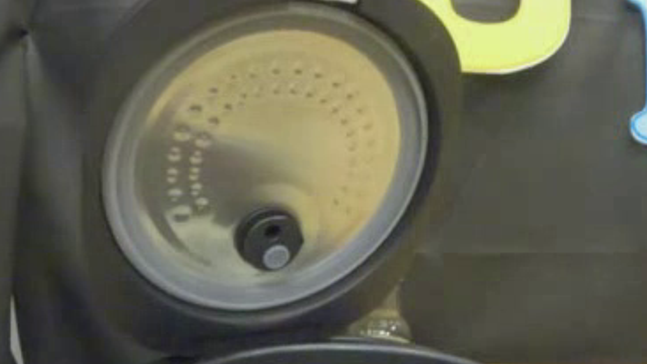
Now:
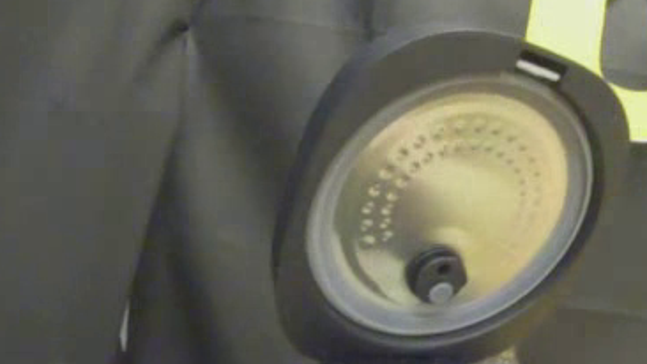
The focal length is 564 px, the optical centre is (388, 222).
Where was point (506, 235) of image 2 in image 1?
[342, 183]
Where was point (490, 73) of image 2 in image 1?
[274, 5]
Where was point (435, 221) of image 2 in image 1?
[254, 179]
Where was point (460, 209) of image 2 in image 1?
[279, 161]
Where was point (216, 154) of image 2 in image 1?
[70, 155]
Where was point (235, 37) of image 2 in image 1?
[73, 33]
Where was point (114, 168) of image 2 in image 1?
out of view
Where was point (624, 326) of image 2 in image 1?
[522, 269]
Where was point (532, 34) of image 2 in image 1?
out of view
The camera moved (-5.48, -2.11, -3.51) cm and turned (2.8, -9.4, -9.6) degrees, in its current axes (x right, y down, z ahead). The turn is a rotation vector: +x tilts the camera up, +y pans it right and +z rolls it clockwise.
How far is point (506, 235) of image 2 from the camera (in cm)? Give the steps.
In image 1: (342, 183)
Lens distortion: small
With the camera's turn undone = (342, 183) rotated by (-2.8, 9.4, 9.6) degrees = (439, 211)
Shift in x = 439 - 506 = -67 px
Pixels from centre = 439 - 388 = 51 px
Depth = (focal length × move right - pixels from centre × move ahead) / shift = (564 × (-5.48) - 51 × (-3.51)) / (-67) = (-3090.72 - (-179.01)) / (-67) = -2911.71 / (-67) = 43.5 cm
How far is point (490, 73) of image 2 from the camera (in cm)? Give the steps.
In image 1: (274, 5)
Lens distortion: too large to triangulate
Depth ≈ 32.4 cm
